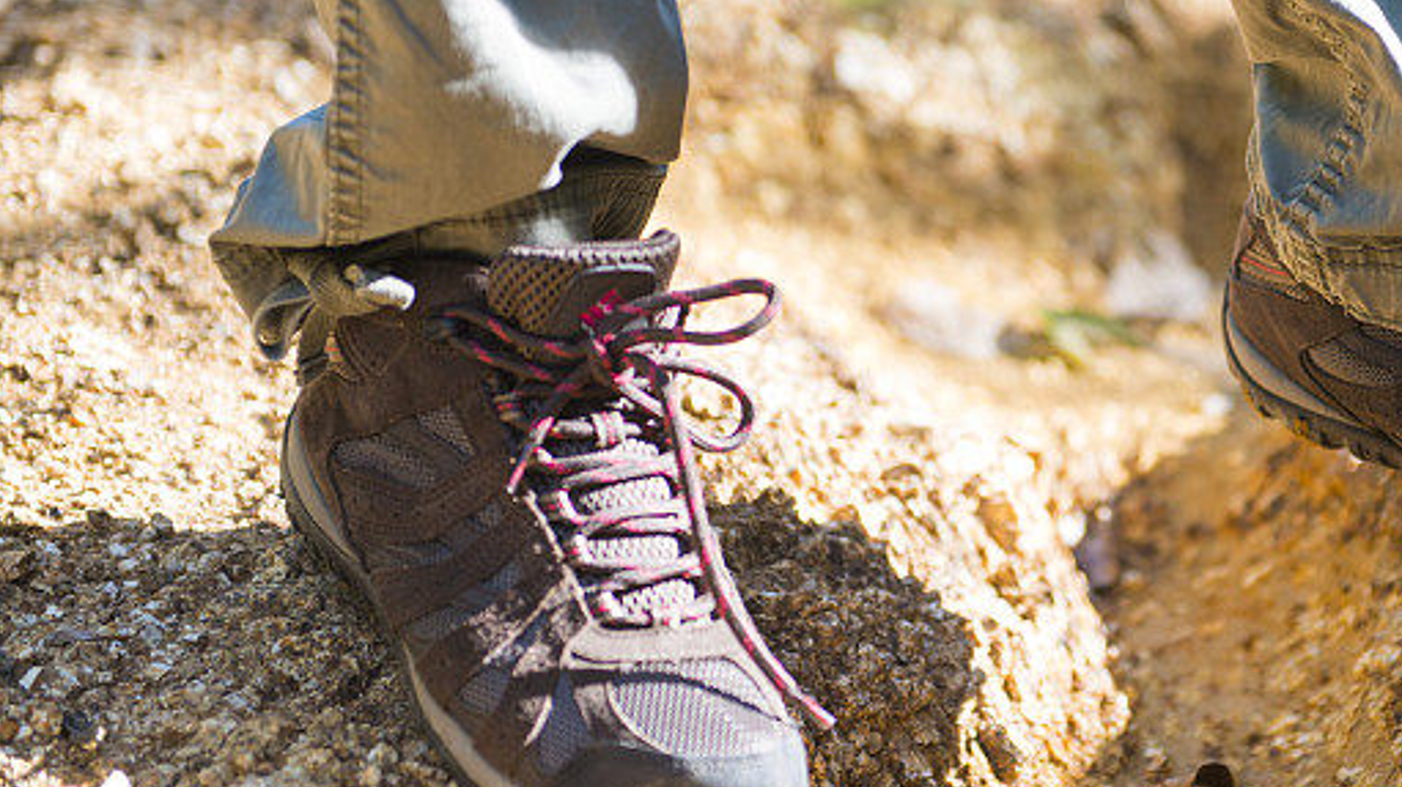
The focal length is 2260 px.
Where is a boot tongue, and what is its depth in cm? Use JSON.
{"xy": [574, 281], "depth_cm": 78.9}
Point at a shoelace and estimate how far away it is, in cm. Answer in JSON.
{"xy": [629, 448], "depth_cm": 82.4}
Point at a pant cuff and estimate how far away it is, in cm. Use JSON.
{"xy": [476, 237], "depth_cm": 79.5}
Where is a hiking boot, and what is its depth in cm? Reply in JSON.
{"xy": [561, 555], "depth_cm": 78.9}
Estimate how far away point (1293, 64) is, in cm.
83.8
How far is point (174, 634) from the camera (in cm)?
84.3
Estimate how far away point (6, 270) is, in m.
1.027
